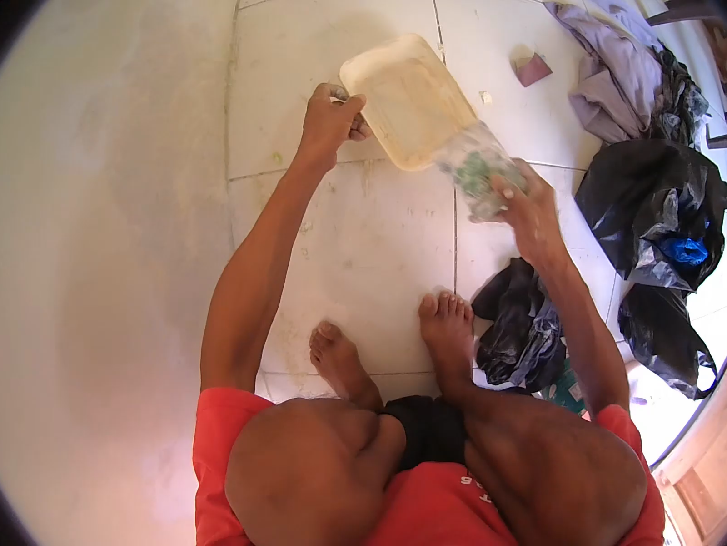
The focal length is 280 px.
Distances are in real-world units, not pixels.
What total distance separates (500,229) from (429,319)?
20.0cm

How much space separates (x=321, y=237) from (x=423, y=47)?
1.138ft

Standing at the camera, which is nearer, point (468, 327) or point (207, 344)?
point (207, 344)

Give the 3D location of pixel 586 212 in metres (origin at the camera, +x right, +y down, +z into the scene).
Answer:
(0.406, -0.114, 0.385)

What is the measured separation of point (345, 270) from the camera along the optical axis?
1.579ft

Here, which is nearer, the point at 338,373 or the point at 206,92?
the point at 206,92

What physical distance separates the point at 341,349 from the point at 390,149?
0.353 metres

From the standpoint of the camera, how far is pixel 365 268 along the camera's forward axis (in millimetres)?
478

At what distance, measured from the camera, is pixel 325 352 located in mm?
495

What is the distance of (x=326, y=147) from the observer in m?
0.290

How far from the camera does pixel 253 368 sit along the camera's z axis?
0.256m

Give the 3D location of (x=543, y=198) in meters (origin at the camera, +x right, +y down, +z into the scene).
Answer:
(0.203, -0.086, 0.262)

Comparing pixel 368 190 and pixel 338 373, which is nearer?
pixel 368 190

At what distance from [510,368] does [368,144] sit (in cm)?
50.1

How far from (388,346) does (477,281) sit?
8.06 inches

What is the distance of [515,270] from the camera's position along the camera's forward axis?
432 millimetres

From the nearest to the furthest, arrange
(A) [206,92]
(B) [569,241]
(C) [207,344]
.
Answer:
(C) [207,344], (A) [206,92], (B) [569,241]

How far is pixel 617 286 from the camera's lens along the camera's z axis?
43.3cm

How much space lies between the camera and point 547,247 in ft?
0.860

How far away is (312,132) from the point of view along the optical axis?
28.3cm

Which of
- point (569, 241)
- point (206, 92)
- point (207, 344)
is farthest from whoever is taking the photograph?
point (569, 241)

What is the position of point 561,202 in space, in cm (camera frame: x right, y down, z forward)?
(36.0, -13.2, 40.9)

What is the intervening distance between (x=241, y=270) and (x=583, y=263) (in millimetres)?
587
